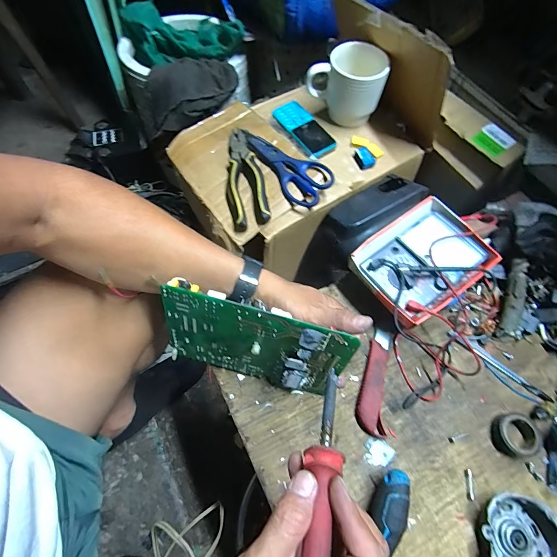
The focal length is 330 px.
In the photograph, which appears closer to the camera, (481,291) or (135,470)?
(481,291)

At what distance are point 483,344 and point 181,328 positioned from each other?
1.361ft

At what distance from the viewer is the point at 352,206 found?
518mm

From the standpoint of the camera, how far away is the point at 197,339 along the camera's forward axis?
1.291ft

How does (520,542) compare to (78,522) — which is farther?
(78,522)

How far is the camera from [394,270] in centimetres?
45.1

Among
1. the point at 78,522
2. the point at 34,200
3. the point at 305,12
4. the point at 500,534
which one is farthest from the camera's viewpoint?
the point at 305,12

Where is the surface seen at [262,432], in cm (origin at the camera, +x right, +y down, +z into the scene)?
(-2.0, 19.2, 40.6)

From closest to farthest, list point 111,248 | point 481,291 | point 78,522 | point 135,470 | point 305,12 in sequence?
1. point 111,248
2. point 78,522
3. point 481,291
4. point 305,12
5. point 135,470

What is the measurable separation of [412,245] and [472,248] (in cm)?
7.8

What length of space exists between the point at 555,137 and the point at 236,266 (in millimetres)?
552

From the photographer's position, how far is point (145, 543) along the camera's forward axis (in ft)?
1.975

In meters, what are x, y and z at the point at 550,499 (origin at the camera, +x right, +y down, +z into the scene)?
(0.317, 0.258, 0.381)

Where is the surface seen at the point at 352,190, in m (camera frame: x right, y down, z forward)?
(0.118, -0.141, 0.524)

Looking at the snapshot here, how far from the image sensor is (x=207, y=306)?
0.333 m

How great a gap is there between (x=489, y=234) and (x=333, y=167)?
0.894ft

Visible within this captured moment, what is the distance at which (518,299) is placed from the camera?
1.504ft

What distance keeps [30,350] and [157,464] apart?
0.412 metres

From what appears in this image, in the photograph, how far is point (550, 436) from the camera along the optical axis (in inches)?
16.28

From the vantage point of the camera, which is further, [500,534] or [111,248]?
[500,534]

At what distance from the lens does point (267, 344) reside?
366mm

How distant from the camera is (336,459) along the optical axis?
0.801ft

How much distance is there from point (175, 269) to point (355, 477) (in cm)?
31.9
